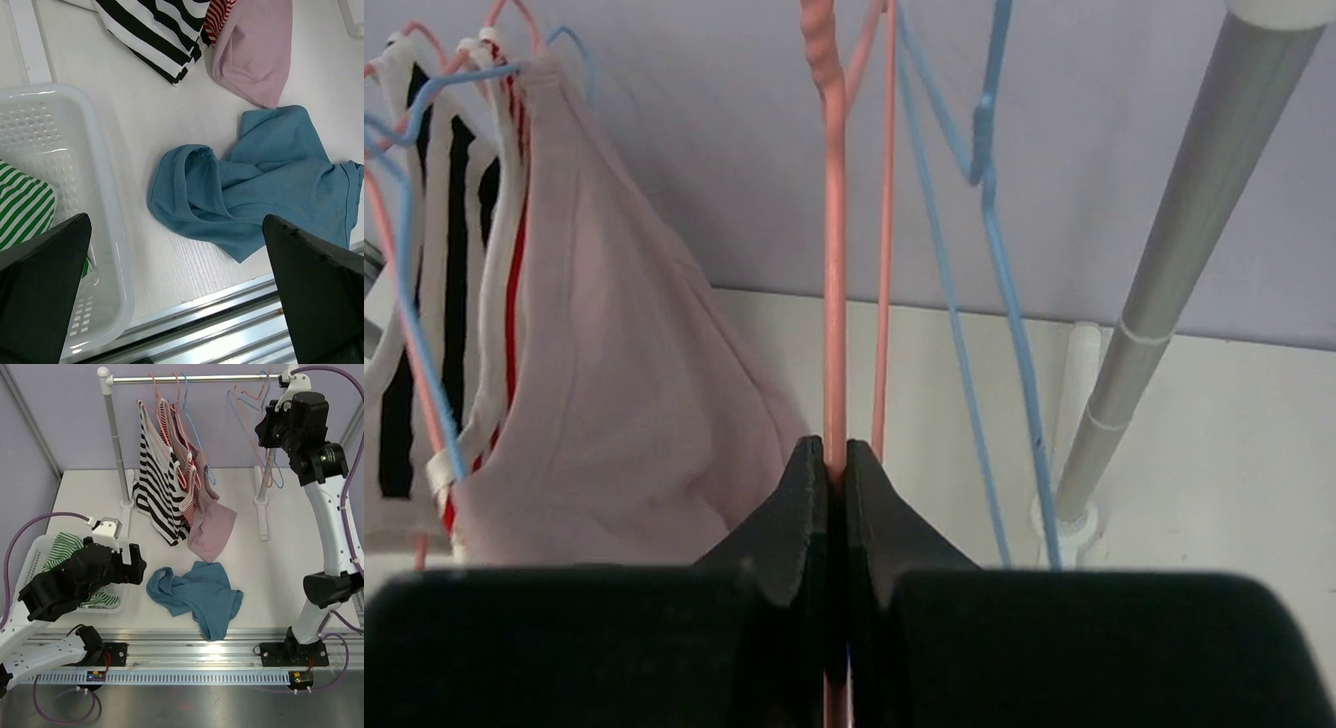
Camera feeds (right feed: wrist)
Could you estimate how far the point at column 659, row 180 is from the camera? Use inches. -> approx. 22.7 in
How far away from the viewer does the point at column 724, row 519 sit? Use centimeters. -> approx. 53.2 cm
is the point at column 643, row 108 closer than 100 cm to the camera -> yes
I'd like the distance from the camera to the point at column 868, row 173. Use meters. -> approx. 0.515 m
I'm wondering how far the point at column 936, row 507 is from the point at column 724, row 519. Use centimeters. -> approx. 19.0 cm
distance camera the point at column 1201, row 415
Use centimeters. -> approx. 59.4 cm
